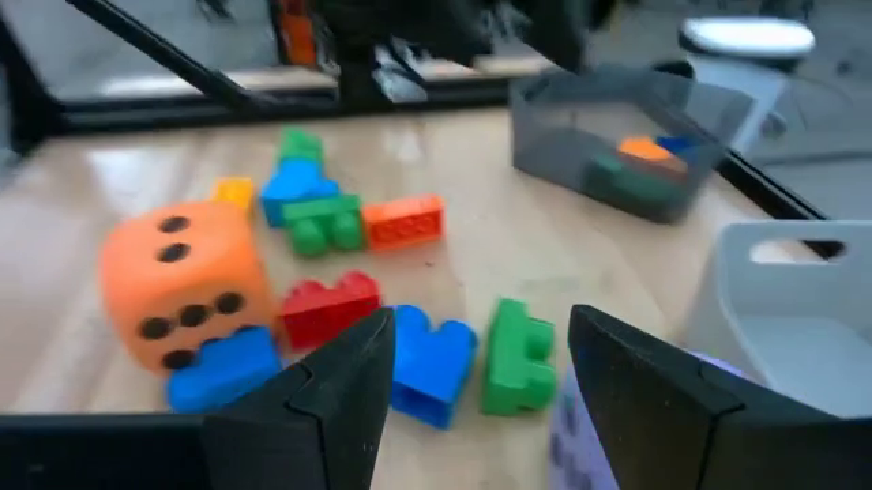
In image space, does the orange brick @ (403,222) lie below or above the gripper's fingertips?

The orange brick @ (403,222) appears above the gripper's fingertips in the photo.

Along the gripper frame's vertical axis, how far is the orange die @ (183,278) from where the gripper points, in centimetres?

In the gripper's own frame, the vertical correction needed to align with the orange die @ (183,278) is 4.1 centimetres down.

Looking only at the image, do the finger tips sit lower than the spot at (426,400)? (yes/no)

No.

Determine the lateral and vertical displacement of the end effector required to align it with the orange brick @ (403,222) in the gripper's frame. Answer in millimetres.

In the gripper's frame, pointing the fingers straight at the orange brick @ (403,222) calls for a shift of 38 millimetres to the left and 51 millimetres down.

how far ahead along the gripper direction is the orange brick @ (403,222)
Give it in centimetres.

24.4 centimetres from the fingertips.

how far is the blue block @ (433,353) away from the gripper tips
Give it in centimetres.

Close to 15.0 centimetres.

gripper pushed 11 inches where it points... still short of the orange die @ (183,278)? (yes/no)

No

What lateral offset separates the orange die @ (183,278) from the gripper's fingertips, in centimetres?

For the orange die @ (183,278): 14.4 centimetres to the left.

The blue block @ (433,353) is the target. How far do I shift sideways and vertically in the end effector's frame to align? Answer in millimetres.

To line the gripper up with the blue block @ (433,353) in its own frame, it should move 13 millimetres to the left and 90 millimetres down.

